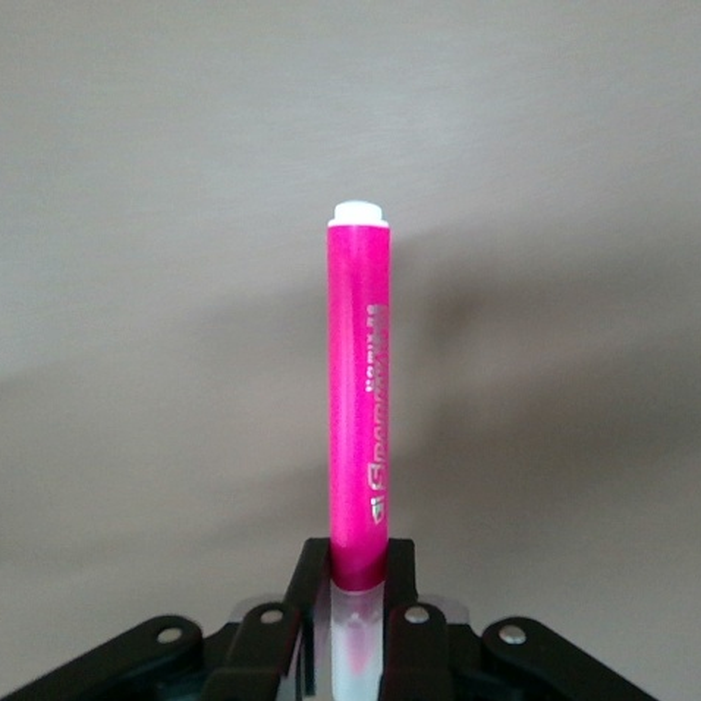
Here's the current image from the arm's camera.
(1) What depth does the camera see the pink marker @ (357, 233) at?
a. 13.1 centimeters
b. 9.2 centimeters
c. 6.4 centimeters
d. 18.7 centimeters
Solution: a
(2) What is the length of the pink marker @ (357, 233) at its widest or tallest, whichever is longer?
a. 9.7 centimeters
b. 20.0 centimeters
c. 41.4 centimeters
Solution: a
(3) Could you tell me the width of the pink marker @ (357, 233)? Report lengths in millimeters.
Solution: 14 millimeters.
